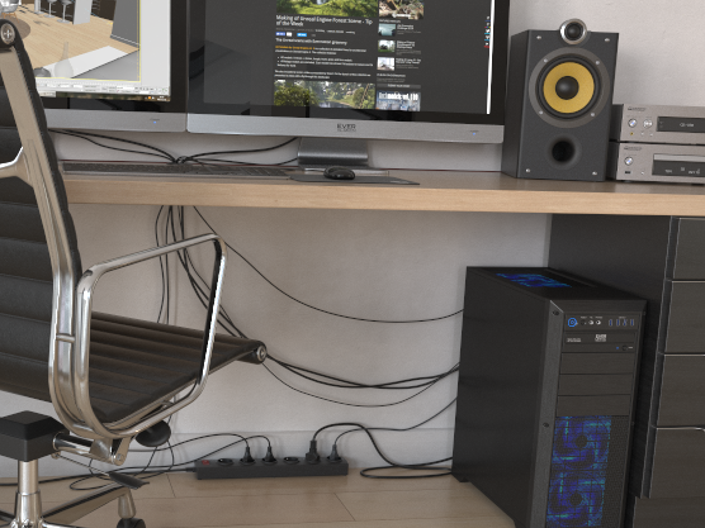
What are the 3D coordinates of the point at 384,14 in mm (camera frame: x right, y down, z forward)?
(69, -551, 2528)

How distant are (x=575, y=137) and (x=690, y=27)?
0.57 metres

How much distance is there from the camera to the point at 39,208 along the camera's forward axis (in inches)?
61.4

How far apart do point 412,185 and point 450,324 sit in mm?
720

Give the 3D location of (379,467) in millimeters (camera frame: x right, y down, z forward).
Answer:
(68, 513, 2824)

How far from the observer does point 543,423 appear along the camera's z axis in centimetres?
234

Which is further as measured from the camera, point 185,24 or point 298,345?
point 298,345

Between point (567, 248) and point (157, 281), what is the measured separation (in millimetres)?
978

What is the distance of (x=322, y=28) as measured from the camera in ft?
8.21

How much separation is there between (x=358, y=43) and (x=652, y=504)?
3.88 ft

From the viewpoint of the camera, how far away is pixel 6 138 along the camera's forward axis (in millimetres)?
1559

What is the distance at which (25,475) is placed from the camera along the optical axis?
6.11 feet

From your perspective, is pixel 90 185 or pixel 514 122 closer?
pixel 90 185

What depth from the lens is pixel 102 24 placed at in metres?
2.37

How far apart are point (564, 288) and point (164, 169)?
35.6 inches

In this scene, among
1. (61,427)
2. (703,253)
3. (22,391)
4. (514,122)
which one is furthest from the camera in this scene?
(514,122)

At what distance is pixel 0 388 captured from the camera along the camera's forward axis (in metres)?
1.71

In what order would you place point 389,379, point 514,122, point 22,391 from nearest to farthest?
point 22,391
point 514,122
point 389,379

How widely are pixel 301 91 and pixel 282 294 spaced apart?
0.51 m

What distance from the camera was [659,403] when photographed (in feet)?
7.72

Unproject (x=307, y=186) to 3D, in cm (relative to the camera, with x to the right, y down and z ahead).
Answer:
(-8, -14, 208)

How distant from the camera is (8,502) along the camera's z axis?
2.42m
